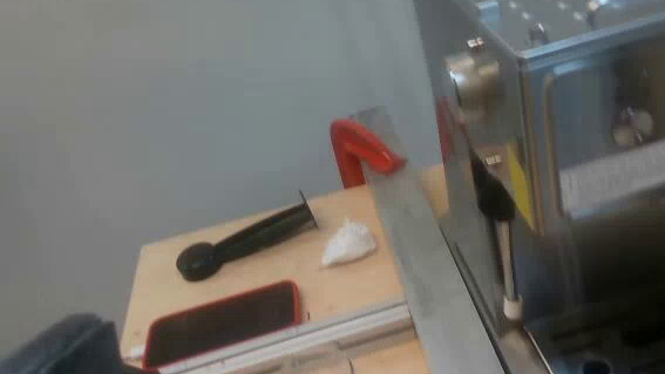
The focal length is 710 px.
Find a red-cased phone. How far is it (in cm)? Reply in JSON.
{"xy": [223, 323], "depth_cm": 66.7}
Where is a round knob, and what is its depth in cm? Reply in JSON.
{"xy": [474, 83], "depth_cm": 38.8}
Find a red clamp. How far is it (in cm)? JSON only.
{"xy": [358, 150], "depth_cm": 79.1}
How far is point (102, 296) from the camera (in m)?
1.13
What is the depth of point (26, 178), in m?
1.01
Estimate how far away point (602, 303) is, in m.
0.54
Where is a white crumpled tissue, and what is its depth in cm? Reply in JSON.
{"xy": [347, 242], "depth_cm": 73.1}
